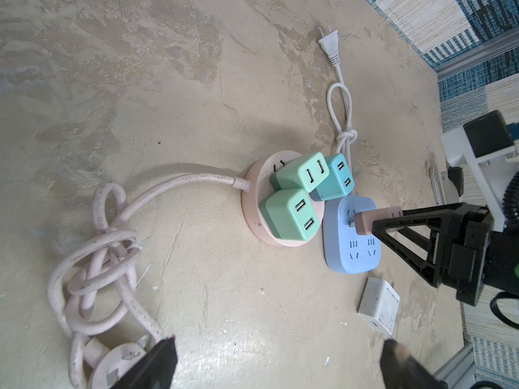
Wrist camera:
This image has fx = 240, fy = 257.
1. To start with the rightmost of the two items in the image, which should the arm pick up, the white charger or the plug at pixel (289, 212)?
the white charger
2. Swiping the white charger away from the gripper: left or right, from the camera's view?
right
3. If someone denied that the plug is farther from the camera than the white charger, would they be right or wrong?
right
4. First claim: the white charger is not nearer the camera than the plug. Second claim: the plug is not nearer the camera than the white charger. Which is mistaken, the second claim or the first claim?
the second claim
